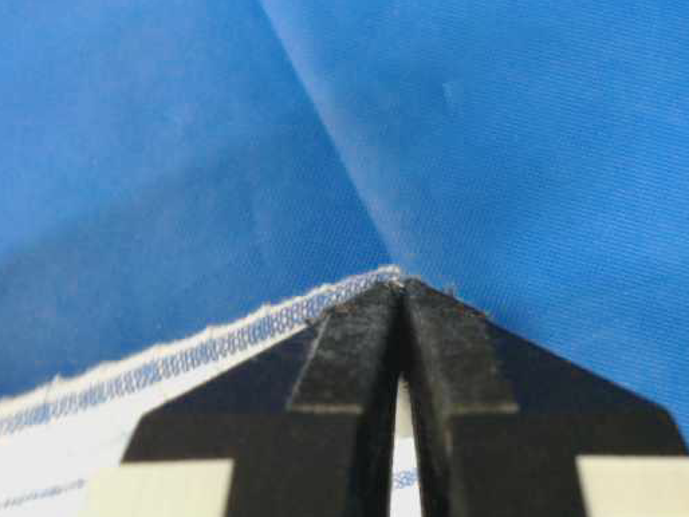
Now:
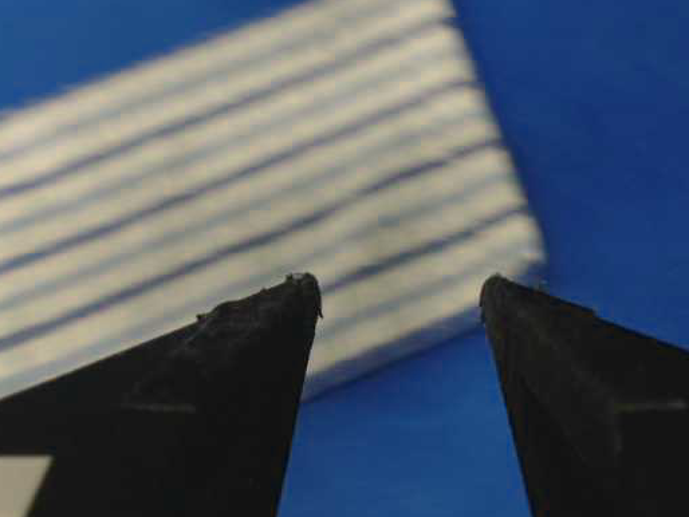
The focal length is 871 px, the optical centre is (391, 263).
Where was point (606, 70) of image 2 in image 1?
[669, 270]
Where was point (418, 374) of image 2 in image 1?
out of view
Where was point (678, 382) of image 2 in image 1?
on the gripper
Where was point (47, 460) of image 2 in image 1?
on the gripper
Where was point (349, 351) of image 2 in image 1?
out of view
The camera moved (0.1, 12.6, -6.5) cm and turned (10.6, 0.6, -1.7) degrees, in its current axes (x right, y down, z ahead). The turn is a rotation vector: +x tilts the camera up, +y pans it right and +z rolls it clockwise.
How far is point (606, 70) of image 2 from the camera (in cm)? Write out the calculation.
In image 1: (669, 270)
Lens distortion: small
Corrected for the turn = (669, 270) rotated by (-10.6, -0.6, 1.7) degrees = (662, 441)
Parallax in y = 441 - 70 = 371 px
Pixels from centre = 441 - 263 = 178 px
Depth = (focal length * move down - pixels from centre * move ahead) / parallax = (871 * 12.6 - 178 * (-6.5)) / 371 = (10974.6 - (-1157)) / 371 = 12131.6 / 371 = 32.7 cm
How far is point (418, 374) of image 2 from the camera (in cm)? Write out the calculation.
In image 1: out of view, so can't triangulate
Depth by eye ~ 29.1 cm
